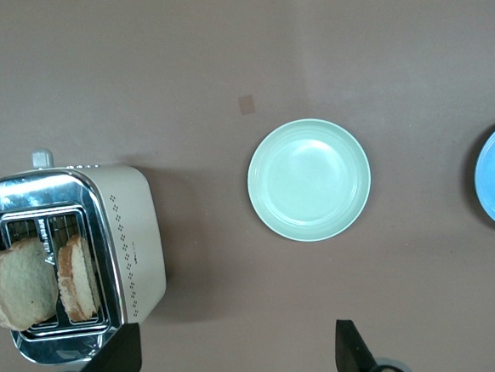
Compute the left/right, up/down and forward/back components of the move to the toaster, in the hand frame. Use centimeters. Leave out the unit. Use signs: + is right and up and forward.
(-24.4, 4.2, 23.2)

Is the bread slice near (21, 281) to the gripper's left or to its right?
left

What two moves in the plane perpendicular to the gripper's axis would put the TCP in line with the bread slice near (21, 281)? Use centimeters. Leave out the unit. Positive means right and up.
(-27.5, -5.0)

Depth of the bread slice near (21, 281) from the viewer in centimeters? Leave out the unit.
38.8

